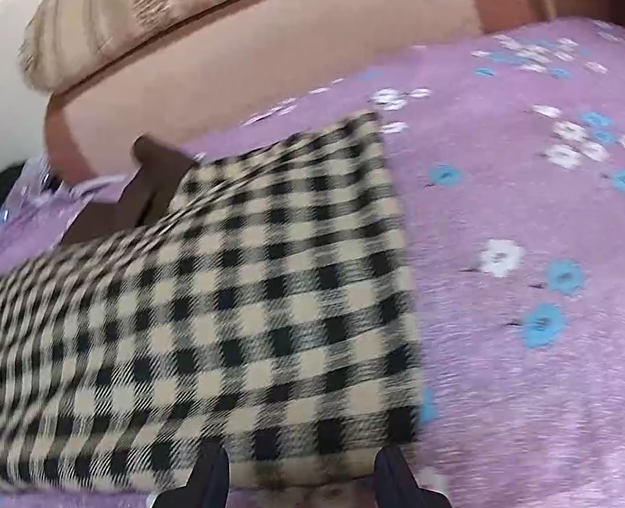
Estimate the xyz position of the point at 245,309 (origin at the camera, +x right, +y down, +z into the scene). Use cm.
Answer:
(-3.3, 2.7, 20.6)

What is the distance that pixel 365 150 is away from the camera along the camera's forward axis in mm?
277

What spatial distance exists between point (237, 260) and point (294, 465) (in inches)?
4.74

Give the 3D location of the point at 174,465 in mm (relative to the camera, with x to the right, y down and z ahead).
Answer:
(-59, 87, 154)

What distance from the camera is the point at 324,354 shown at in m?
0.177

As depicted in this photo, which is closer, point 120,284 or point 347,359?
point 347,359

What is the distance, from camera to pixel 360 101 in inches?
16.20

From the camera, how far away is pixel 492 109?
0.308 metres

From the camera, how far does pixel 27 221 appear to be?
0.604m

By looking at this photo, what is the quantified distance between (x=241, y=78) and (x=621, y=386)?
0.552 m

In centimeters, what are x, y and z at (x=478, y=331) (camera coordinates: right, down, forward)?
(7.2, 3.1, 17.0)

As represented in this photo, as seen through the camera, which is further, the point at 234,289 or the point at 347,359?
the point at 234,289

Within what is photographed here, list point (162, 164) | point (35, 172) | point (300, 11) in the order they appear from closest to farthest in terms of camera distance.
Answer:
point (162, 164)
point (300, 11)
point (35, 172)

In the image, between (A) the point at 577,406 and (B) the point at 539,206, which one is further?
(B) the point at 539,206

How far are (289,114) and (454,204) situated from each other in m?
0.277

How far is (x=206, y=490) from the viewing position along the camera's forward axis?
0.083m

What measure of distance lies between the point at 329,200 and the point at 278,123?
23.2cm

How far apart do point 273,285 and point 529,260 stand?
0.128m

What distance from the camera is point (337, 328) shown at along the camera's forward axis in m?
0.185

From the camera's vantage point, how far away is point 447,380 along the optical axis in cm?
15.9

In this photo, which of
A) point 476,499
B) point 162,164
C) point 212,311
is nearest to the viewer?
point 476,499

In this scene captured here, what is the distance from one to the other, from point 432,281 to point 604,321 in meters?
0.086

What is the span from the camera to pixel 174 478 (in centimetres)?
15.2
